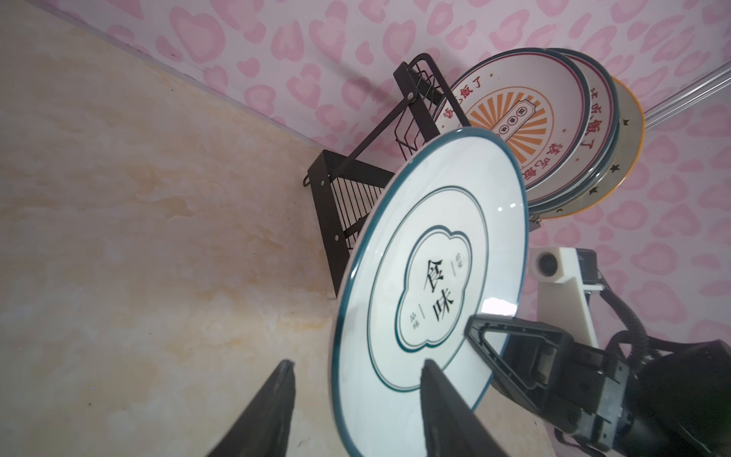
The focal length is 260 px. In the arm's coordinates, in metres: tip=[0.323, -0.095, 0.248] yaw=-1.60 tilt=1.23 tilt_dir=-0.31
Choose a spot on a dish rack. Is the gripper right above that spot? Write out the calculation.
Dish rack: at (329, 189)
Spot straight below the gripper: (329, 382)
Gap right in the image ≈ 0.081 m
Gap up in the image ≈ 0.278 m
Image right, in the arm's axes = (cos(yaw), sin(yaw)) = (cos(-1.60), sin(-1.60)) = (-0.029, -1.000)
Image up, in the arm's axes = (-sin(yaw), cos(yaw)) = (1.000, -0.029)
Move = gap right · image right + gap up · image up = 0.081 · (-0.029, -1.000) + 0.278 · (1.000, -0.029) = (0.276, -0.089) m
Goal = tip + move = (0.323, -0.095) + (0.276, -0.089) = (0.599, -0.184) m
Length of the move = √(0.276² + (-0.089)²) = 0.290 m
Lined up (within 0.02 m)? 0.290 ≥ 0.02, so no
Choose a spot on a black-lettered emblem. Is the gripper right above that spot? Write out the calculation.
Black-lettered emblem: at (435, 277)
Spot straight below the gripper: (329, 382)
Gap right in the image ≈ 0.068 m
Gap up in the image ≈ 0.060 m
Image right, in the arm's axes = (cos(yaw), sin(yaw)) = (cos(-1.60), sin(-1.60)) = (-0.029, -1.000)
Image up, in the arm's axes = (-sin(yaw), cos(yaw)) = (1.000, -0.029)
Move = gap right · image right + gap up · image up = 0.068 · (-0.029, -1.000) + 0.060 · (1.000, -0.029) = (0.058, -0.070) m
Goal = tip + move = (0.323, -0.095) + (0.058, -0.070) = (0.381, -0.165) m
Length of the move = √(0.058² + (-0.070)²) = 0.091 m
Lined up (within 0.02 m)? 0.091 ≥ 0.02, so no
